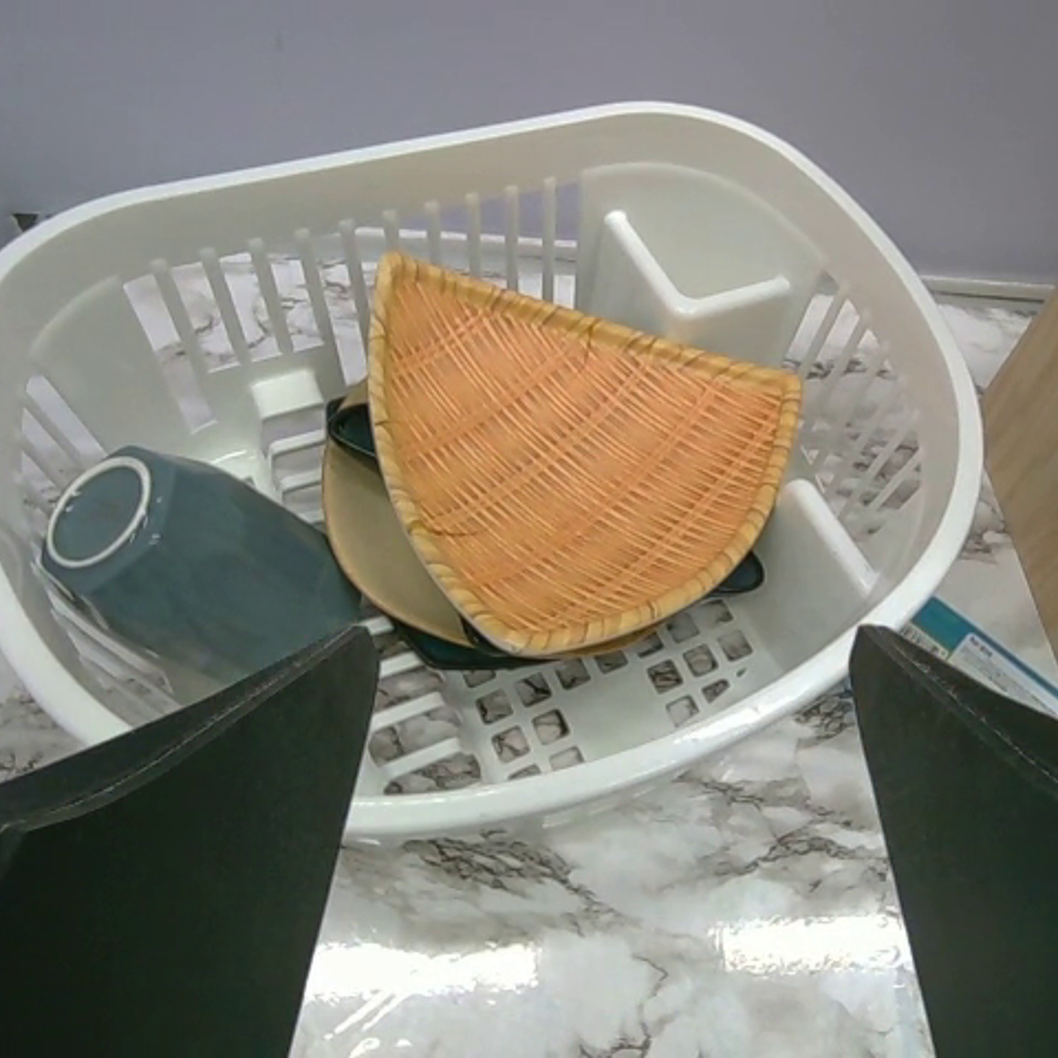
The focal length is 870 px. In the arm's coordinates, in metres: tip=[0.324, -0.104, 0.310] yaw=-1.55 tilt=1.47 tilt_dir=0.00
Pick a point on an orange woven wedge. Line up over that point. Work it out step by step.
Orange woven wedge: pixel (583, 468)
Going straight down, the gripper lands at: (547, 939)
Gap right in the picture ≈ 0.003 m
Gap up in the picture ≈ 0.211 m
Picture right, in the arm's axes = (cos(yaw), sin(yaw)) = (cos(-1.55), sin(-1.55)) = (0.021, -1.000)
Picture up, in the arm's axes = (-sin(yaw), cos(yaw)) = (1.000, 0.021)
Move = gap right * picture right + gap up * picture up = 0.003 * (0.021, -1.000) + 0.211 * (1.000, 0.021) = (0.211, 0.001) m
Goal = tip + move = (0.324, -0.104) + (0.211, 0.001) = (0.535, -0.103) m
Length of the move = sqrt(0.211^2 + 0.001^2) = 0.211 m
Lined up before the move (within 0.02 m)? 0.211 >= 0.02, so no
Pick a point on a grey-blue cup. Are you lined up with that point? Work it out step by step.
Grey-blue cup: pixel (186, 560)
Going straight down, the gripper lands at: (547, 939)
Gap right in the picture ≈ -0.147 m
Gap up in the picture ≈ 0.106 m
Picture right, in the arm's axes = (cos(yaw), sin(yaw)) = (cos(-1.55), sin(-1.55)) = (0.021, -1.000)
Picture up, in the arm's axes = (-sin(yaw), cos(yaw)) = (1.000, 0.021)
Move = gap right * picture right + gap up * picture up = -0.147 * (0.021, -1.000) + 0.106 * (1.000, 0.021) = (0.103, 0.149) m
Goal = tip + move = (0.324, -0.104) + (0.103, 0.149) = (0.427, 0.045) m
Length of the move = sqrt(0.103^2 + 0.149^2) = 0.181 m
Lined up (within 0.02 m)? 0.181 >= 0.02, so no
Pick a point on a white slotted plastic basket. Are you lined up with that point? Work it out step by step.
White slotted plastic basket: pixel (186, 318)
Going straight down, the gripper lands at: (547, 939)
Gap right in the picture ≈ -0.196 m
Gap up in the picture ≈ 0.257 m
Picture right, in the arm's axes = (cos(yaw), sin(yaw)) = (cos(-1.55), sin(-1.55)) = (0.021, -1.000)
Picture up, in the arm's axes = (-sin(yaw), cos(yaw)) = (1.000, 0.021)
Move = gap right * picture right + gap up * picture up = -0.196 * (0.021, -1.000) + 0.257 * (1.000, 0.021) = (0.253, 0.201) m
Goal = tip + move = (0.324, -0.104) + (0.253, 0.201) = (0.577, 0.097) m
Length of the move = sqrt(0.253^2 + 0.201^2) = 0.323 m
Lined up (within 0.02 m)? 0.323 >= 0.02, so no
